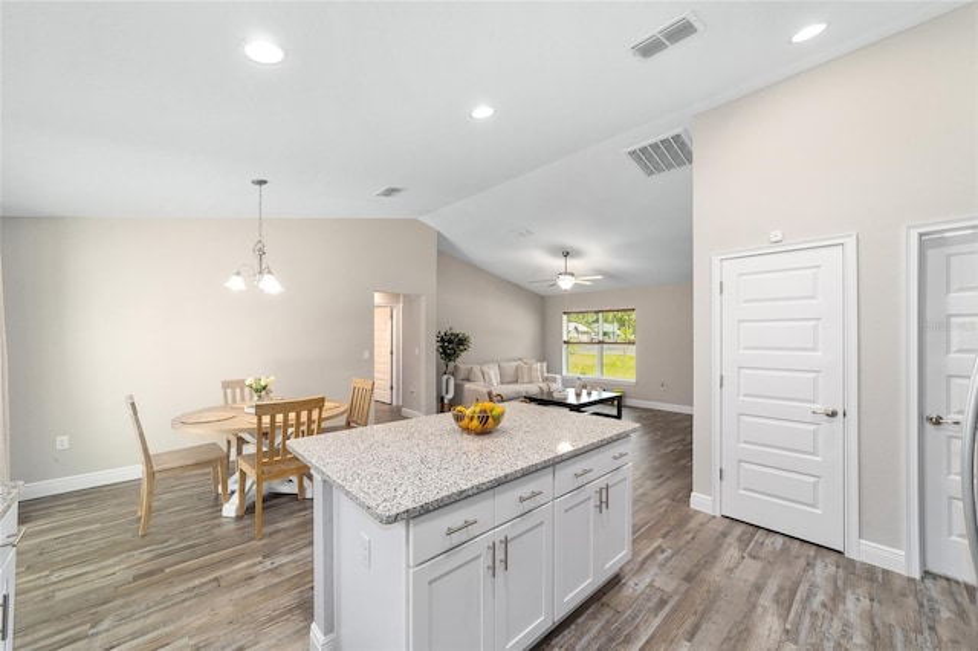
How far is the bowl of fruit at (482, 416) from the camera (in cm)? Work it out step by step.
Edges: (452, 418), (505, 411)
True size ≈ 28.5 cm
Size in pixels = √((505 - 452)² + (418 - 411)²) = 53 px
Focal length ≈ 430 px
Depth = focal length × true size / size in pixels = 430 × 28.5 / 53 = 231.2 cm
